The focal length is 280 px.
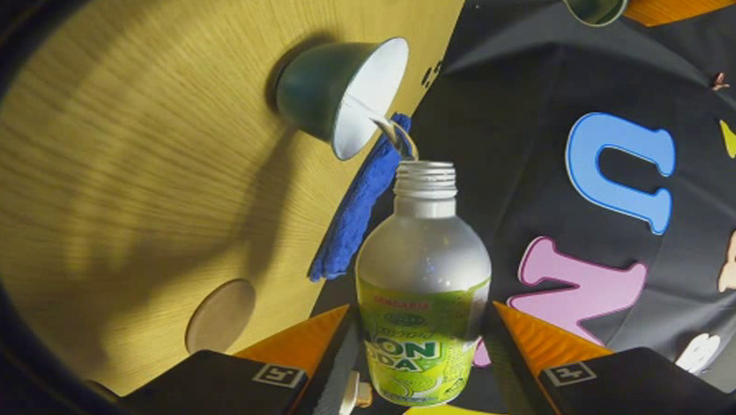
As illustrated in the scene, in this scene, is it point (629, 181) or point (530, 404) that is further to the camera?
point (629, 181)

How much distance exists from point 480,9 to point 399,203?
746 mm

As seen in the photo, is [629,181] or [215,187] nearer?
[215,187]

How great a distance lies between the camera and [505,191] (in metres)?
0.514

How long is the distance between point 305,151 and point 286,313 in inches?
11.23

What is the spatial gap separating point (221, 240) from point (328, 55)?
139mm

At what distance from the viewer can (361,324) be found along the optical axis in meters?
0.137

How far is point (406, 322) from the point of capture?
4.32 inches

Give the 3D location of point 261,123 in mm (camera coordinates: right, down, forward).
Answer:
(-66, -56, 151)

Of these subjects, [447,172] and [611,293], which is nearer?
[447,172]

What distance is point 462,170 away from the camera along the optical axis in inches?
21.83

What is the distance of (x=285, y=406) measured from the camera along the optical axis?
5.4 cm

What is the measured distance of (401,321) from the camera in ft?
0.362

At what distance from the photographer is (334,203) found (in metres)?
0.387

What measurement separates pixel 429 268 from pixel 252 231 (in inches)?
5.90

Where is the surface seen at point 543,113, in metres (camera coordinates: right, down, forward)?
(0.404, -0.261, 0.533)

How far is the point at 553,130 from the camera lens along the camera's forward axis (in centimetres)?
50.9
